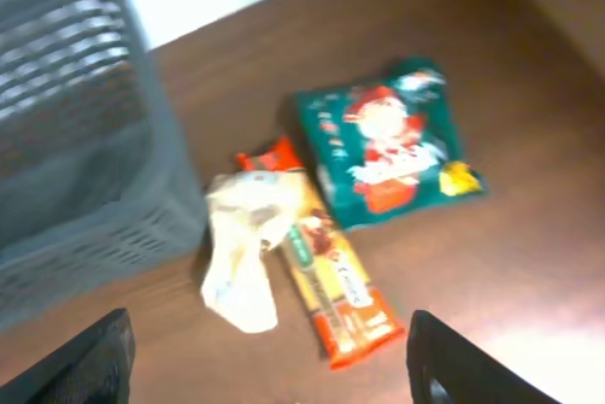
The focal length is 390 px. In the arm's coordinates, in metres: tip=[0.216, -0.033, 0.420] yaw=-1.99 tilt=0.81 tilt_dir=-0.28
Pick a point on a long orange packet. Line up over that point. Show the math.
Long orange packet: pixel (338, 286)
Going straight down, the gripper lands at: (320, 336)
Gap right in the picture ≈ 0.025 m
Gap up in the picture ≈ 0.058 m
Picture right, in the arm's axes = (cos(yaw), sin(yaw)) = (cos(-1.99), sin(-1.99)) = (-0.407, -0.913)
Picture up, in the arm's axes = (-sin(yaw), cos(yaw)) = (0.913, -0.407)
Move = gap right * picture right + gap up * picture up = 0.025 * (-0.407, -0.913) + 0.058 * (0.913, -0.407) = (0.043, -0.046) m
Goal = tip + move = (0.216, -0.033) + (0.043, -0.046) = (0.259, -0.079) m
Length of the move = sqrt(0.043^2 + (-0.046)^2) = 0.063 m
Lined up before moving (within 0.02 m)? 0.063 >= 0.02, so no
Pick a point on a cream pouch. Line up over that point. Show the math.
Cream pouch: pixel (245, 241)
Going straight down, the gripper lands at: (320, 336)
Gap right in the picture ≈ -0.089 m
Gap up in the picture ≈ 0.111 m
Picture right, in the arm's axes = (cos(yaw), sin(yaw)) = (cos(-1.99), sin(-1.99)) = (-0.407, -0.913)
Picture up, in the arm's axes = (-sin(yaw), cos(yaw)) = (0.913, -0.407)
Move = gap right * picture right + gap up * picture up = -0.089 * (-0.407, -0.913) + 0.111 * (0.913, -0.407) = (0.138, 0.036) m
Goal = tip + move = (0.216, -0.033) + (0.138, 0.036) = (0.354, 0.003) m
Length of the move = sqrt(0.138^2 + 0.036^2) = 0.143 m
Lined up before moving (within 0.02 m)? 0.143 >= 0.02, so no
